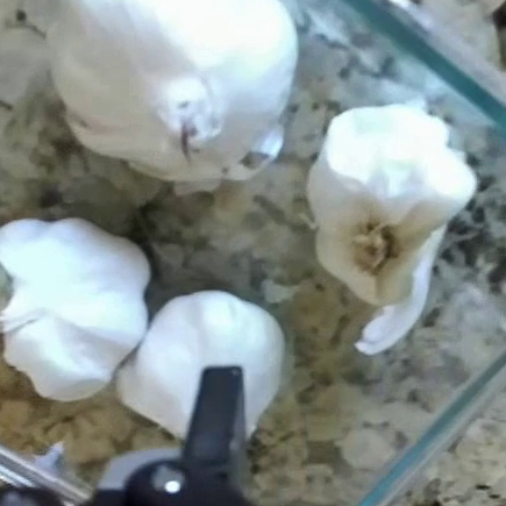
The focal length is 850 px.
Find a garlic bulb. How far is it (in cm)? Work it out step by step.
Pixel: (172, 36)
Edge pixels: (51, 31), (292, 73)
Apparent size = sqrt((292 - 51)^2 + (73 - 31)^2) = 245 px
Physical size: about 6.1 cm
Distance = focal length * physical size / apparent size = 850 * 6.1 / 245 = 21.2 cm
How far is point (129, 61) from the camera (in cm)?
20.1
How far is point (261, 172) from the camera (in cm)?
25.9
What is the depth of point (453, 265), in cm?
27.2
